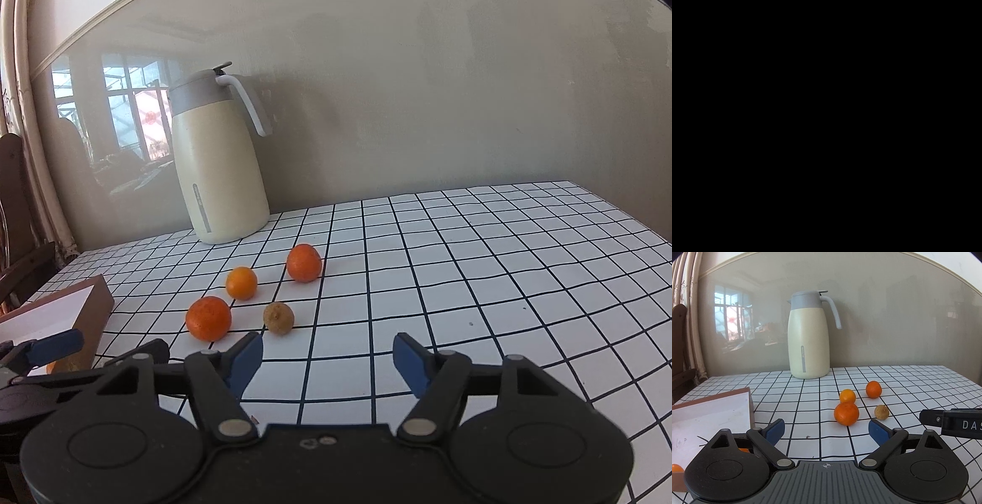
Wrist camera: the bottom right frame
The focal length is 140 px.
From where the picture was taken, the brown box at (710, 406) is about 245 millimeters away.
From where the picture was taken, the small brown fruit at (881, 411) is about 234 millimeters away.
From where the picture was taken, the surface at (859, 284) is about 440 millimeters away.
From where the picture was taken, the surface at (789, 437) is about 213 millimeters away.
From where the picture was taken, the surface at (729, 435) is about 74 millimeters away.
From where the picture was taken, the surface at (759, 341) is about 510 millimeters away.
